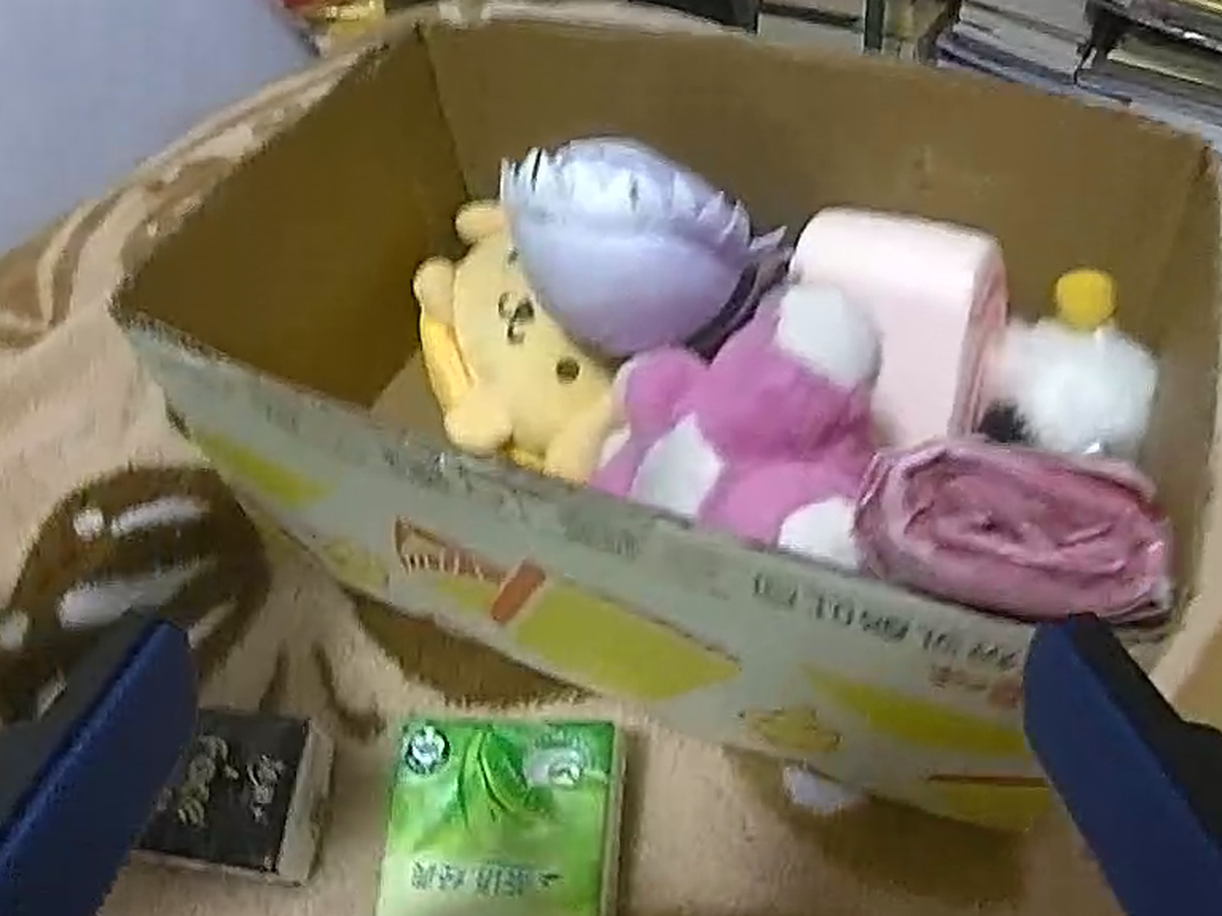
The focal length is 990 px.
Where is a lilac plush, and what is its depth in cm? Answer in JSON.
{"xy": [623, 244], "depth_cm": 23.1}
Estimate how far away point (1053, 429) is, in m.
0.230
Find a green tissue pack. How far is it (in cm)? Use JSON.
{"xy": [494, 873], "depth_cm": 19.2}
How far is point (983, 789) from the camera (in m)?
0.188
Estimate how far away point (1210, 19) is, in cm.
82.6
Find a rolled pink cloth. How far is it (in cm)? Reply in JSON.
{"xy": [1015, 532], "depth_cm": 12.8}
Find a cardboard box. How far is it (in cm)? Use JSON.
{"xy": [661, 602], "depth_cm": 18.4}
